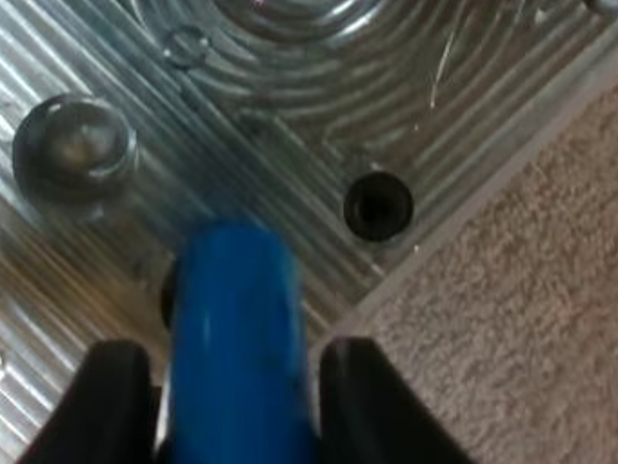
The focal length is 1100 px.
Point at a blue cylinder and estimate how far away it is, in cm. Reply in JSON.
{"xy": [244, 450], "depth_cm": 10.0}
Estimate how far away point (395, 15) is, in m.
0.162
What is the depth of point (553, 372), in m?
0.233
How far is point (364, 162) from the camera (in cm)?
16.4
